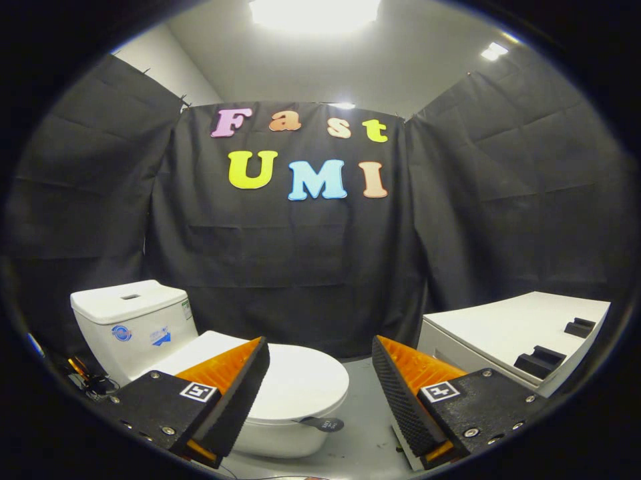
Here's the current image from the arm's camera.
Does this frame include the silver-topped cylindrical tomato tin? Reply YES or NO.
NO
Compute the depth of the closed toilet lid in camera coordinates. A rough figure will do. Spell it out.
thirty-six centimetres
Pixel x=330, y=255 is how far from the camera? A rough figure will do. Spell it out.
one hundred twenty-six centimetres
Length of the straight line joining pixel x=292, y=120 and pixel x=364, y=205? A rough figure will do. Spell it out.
ninety-one centimetres
